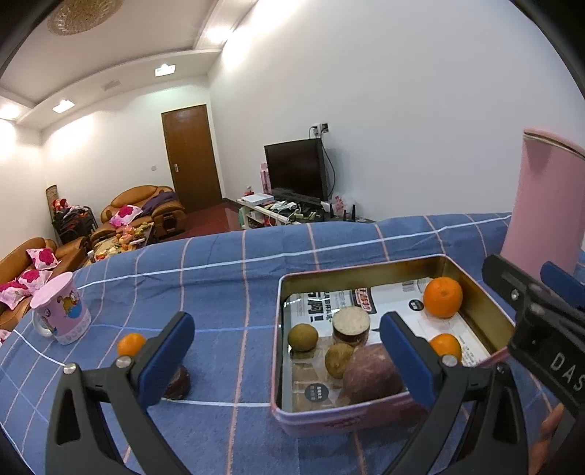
What depth would a depth sensor at the camera report for the blue checked cloth at (227,278) (centimeters)? Tell me briefly.

Approximately 27.1 cm.

So is the big orange at (442,297) further from the camera than 30 cm, would you say?

No.

Estimate the true distance between the blue checked cloth at (227,278) and the big purple-brown fruit at (371,373). Give it in centimeters. Tell me briefly.

Around 20.5 cm, point to point.

Could you check which is nearer to the camera, the big purple-brown fruit at (371,373) or pixel (329,89)? Tell me briefly.

The nearer one is the big purple-brown fruit at (371,373).

Which has the larger depth value, pixel (387,361) or pixel (300,110)? Tell me briefly.

The farther one is pixel (300,110).

Compared with the small orange at (447,346), is pixel (203,296) farther from the camera?

Yes.

Guess how far pixel (363,389) is from the lens. Give it in centimeters. Tell me briefly.

Depth: 11.0 cm.

Give me the range from the camera to pixel (261,232). Give it in centimeters. Tell me briefly.

Roughly 29.9 cm.

